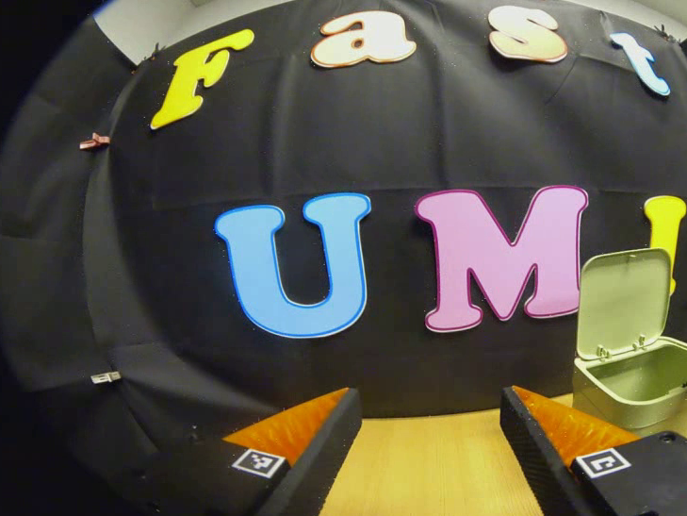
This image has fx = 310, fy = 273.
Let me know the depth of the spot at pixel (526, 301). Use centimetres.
About 49.9 centimetres.
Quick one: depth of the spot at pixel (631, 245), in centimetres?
About 40.9 centimetres.
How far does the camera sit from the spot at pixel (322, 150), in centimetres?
About 55.0 centimetres.
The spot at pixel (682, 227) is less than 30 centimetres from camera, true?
No.
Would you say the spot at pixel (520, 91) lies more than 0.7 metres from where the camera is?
No.
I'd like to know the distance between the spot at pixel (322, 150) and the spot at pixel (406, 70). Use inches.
About 10.2 inches.
